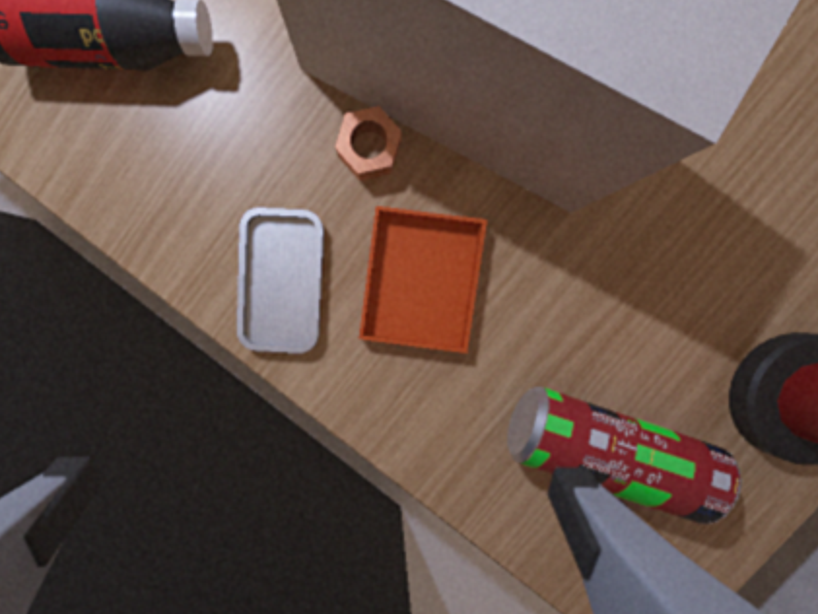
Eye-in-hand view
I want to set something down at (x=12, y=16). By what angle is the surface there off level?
about 22°
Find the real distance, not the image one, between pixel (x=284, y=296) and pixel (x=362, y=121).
about 12.7 centimeters
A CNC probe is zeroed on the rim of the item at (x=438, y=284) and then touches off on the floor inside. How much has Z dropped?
about 1.3 centimeters
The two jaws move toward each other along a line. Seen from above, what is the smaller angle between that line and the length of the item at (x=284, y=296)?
about 88°
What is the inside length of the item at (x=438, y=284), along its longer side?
about 8.5 centimeters
